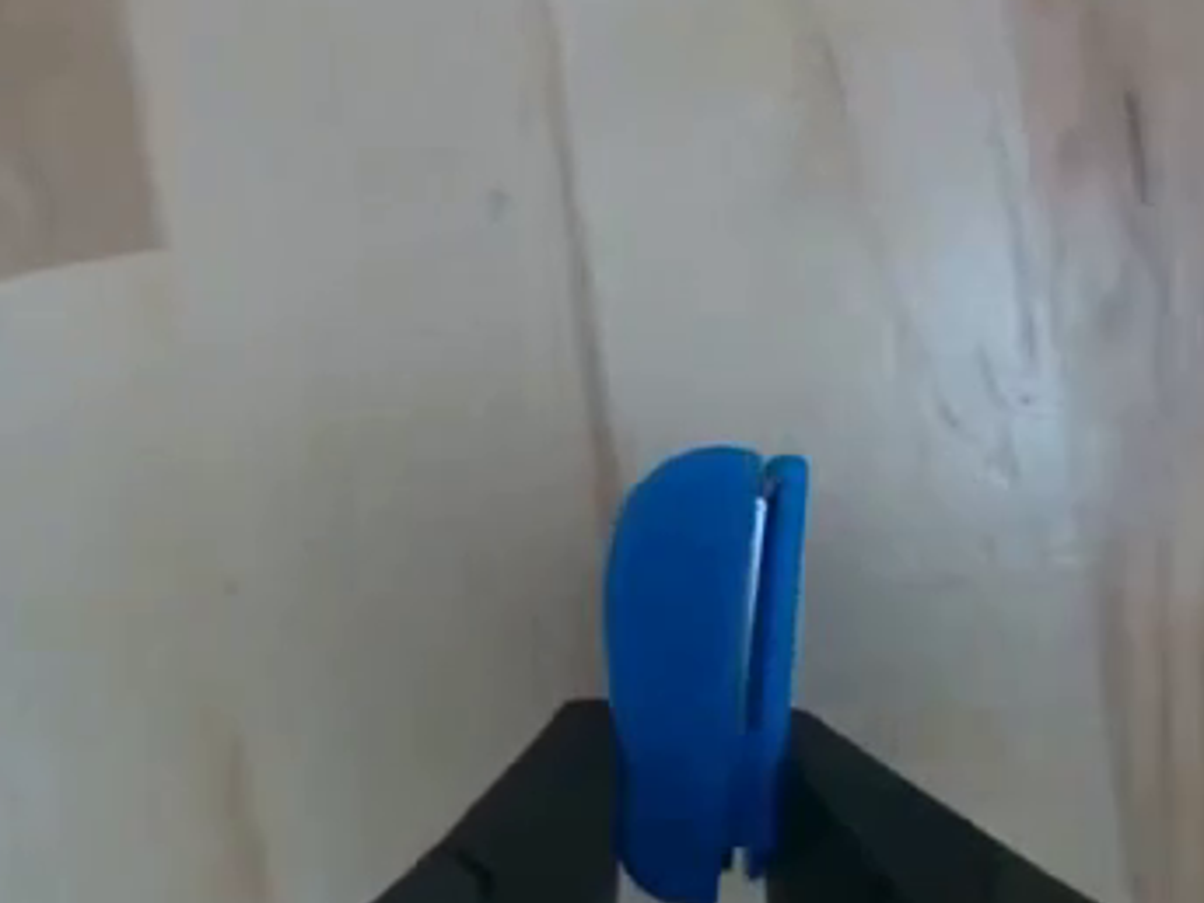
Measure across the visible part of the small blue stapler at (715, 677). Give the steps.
Actual span ≈ 1.6 cm
Edge pixels: (607, 668), (791, 684)
Apparent span = √((791 − 607)² + (684 − 668)²) = 185 px
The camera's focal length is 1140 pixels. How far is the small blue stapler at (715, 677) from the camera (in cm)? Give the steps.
Distance from the camera = focal length × actual span ÷ apparent span = 1140 × 1.6 ÷ 185 = 9.9 cm
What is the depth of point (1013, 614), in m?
0.11
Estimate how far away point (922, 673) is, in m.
0.11
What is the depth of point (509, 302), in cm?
11.5
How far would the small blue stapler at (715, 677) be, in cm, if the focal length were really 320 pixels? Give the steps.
Distance from the camera = focal length × actual span ÷ apparent span = 320 × 1.6 ÷ 185 = 2.8 cm
